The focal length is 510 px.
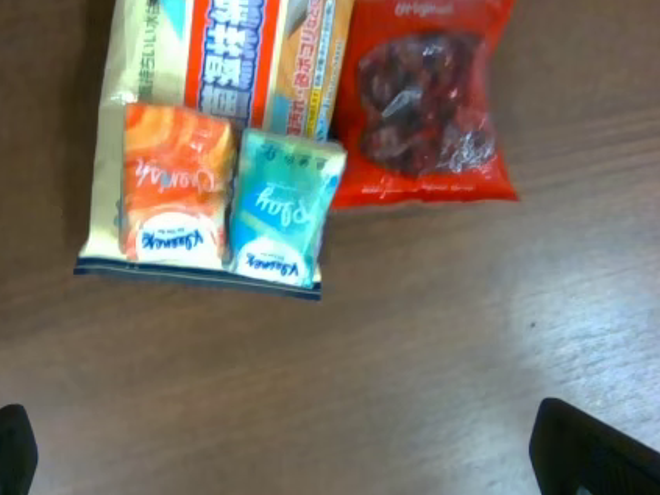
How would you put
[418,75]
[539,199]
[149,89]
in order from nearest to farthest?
[149,89] < [418,75] < [539,199]

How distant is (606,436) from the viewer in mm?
80

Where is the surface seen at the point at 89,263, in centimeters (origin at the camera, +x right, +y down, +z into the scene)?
(-13.1, 0.8, 26.6)

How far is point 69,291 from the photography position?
28.1 cm

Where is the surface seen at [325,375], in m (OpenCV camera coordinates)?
(-0.004, 0.081, 0.322)

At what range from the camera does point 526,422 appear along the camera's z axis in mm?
360

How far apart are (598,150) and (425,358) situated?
17.9cm

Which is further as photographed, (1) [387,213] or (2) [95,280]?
(1) [387,213]

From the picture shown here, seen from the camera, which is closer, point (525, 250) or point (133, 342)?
point (133, 342)

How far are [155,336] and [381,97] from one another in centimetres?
18.9

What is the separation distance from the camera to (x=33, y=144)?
0.268 meters

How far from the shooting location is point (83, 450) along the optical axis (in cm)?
29.2

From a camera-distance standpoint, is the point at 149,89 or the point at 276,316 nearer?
the point at 149,89

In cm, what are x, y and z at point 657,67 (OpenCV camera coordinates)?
(21.6, -11.9, 35.2)

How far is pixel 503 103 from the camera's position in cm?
33.0

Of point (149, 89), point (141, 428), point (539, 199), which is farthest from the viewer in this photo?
point (539, 199)

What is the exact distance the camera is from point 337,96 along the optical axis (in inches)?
11.13

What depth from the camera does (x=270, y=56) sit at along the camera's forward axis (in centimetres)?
26.1

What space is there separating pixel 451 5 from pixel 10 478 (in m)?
0.286

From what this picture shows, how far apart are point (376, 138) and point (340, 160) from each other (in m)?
0.042

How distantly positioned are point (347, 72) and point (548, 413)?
0.225m

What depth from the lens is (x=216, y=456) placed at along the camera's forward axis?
1.021 ft

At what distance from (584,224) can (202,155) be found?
0.845 ft
